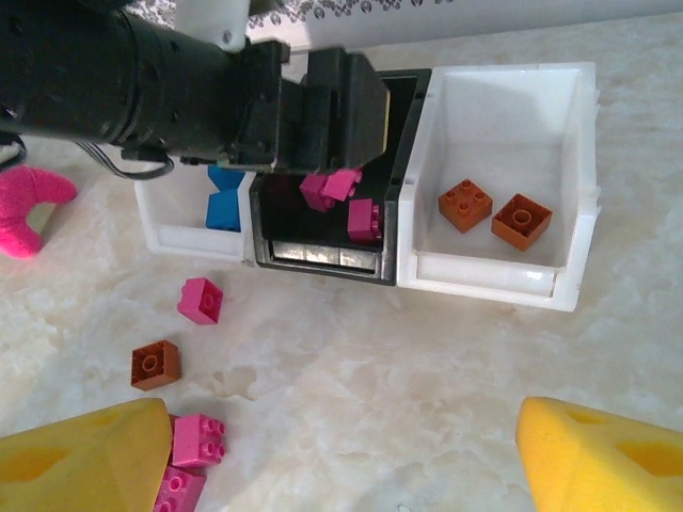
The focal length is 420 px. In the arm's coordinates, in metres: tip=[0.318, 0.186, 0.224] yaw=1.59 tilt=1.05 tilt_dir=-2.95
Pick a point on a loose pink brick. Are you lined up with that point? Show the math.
Loose pink brick: pixel (200, 299)
Where the gripper would land if lowered straight down: (434, 491)
Offset right in the picture ~ -0.173 m
Offset up in the picture ~ 0.142 m
Picture right, in the arm's axes = (cos(yaw), sin(yaw)) = (cos(1.59), sin(1.59)) = (-0.019, 1.000)
Picture up, in the arm's axes = (-sin(yaw), cos(yaw)) = (-1.000, -0.019)
Move = offset right * picture right + offset up * picture up = -0.173 * (-0.019, 1.000) + 0.142 * (-1.000, -0.019) = (-0.139, -0.176) m
Target = tip + move = (0.318, 0.186) + (-0.139, -0.176) = (0.179, 0.010) m
Length of the move = sqrt((-0.139)**2 + (-0.176)**2) = 0.224 m
Lined up (within 0.02 m)? 0.224 >= 0.02, so no
